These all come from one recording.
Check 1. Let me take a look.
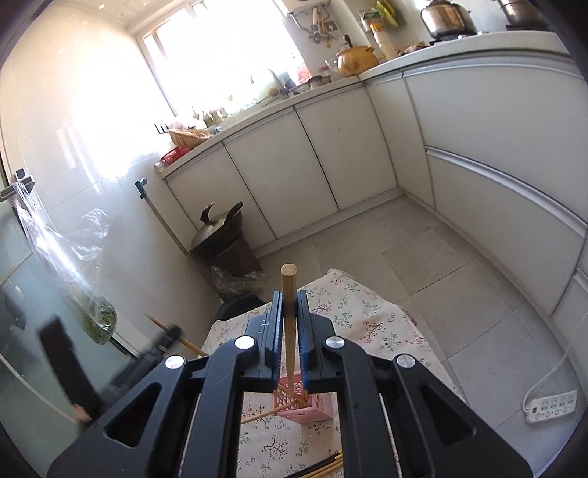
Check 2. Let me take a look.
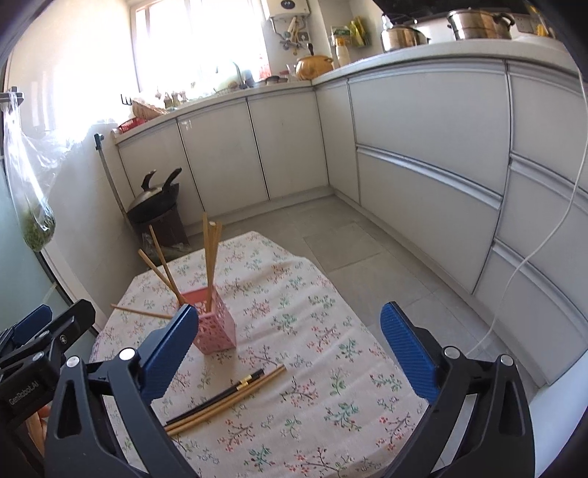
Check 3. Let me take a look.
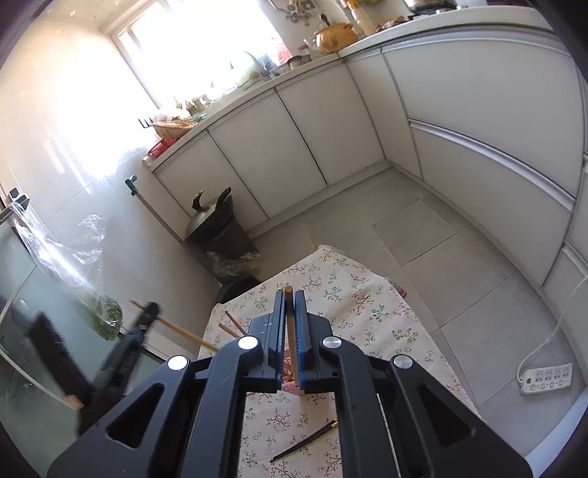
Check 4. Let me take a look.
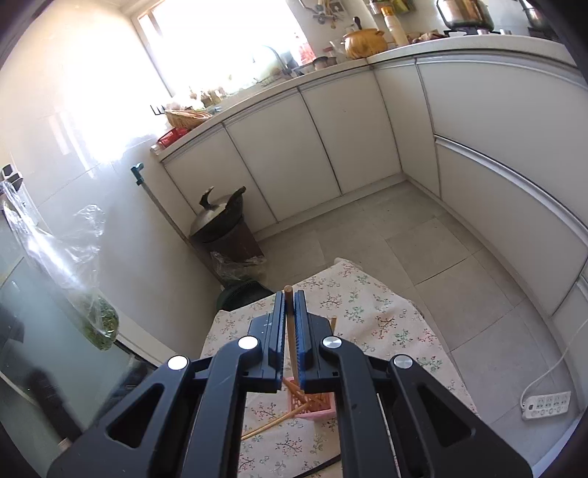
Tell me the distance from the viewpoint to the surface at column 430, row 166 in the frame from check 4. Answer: 0.841 meters
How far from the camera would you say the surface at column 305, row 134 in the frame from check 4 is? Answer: 1.034 meters
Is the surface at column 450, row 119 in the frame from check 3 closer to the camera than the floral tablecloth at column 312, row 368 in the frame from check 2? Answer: no
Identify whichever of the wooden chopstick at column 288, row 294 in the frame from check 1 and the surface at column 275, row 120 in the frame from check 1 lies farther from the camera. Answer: the surface at column 275, row 120 in the frame from check 1
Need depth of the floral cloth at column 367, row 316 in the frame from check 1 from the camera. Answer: 0.469 meters
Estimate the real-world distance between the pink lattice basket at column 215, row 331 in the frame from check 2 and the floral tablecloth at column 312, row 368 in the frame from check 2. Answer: 0.166 meters
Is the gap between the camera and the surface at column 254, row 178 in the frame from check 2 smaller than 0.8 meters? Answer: no
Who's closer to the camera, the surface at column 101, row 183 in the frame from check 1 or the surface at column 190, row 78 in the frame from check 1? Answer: the surface at column 101, row 183 in the frame from check 1
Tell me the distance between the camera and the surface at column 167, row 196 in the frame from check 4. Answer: 1.018 meters
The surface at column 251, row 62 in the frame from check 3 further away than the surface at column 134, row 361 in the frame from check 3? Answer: yes
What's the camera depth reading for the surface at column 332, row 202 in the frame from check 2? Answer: 1.414 meters
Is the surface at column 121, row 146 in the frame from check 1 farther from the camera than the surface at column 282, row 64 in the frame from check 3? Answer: no
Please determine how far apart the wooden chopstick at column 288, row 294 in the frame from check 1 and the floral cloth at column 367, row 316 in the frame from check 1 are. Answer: 0.418 meters
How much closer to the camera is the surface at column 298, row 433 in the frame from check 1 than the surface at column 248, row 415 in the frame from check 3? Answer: 0.084 meters
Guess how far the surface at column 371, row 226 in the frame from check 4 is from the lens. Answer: 1.099 meters
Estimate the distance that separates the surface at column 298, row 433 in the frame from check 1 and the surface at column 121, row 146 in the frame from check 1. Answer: 1.261 meters
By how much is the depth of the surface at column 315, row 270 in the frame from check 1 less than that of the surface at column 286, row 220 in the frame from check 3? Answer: 0.290 meters
